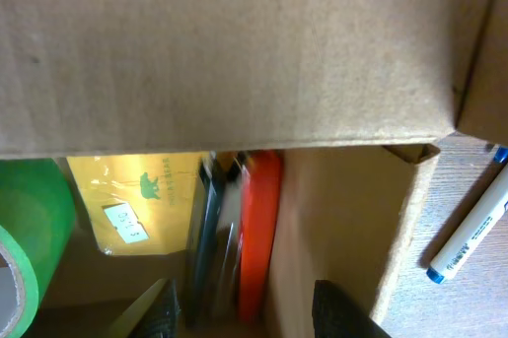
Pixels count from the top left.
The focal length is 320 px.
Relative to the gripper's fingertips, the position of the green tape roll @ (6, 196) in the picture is higher.
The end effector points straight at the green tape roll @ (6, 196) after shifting 78 mm to the left and 22 mm up.
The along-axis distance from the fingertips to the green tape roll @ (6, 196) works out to 18 mm.
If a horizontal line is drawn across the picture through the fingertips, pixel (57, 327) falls below it.
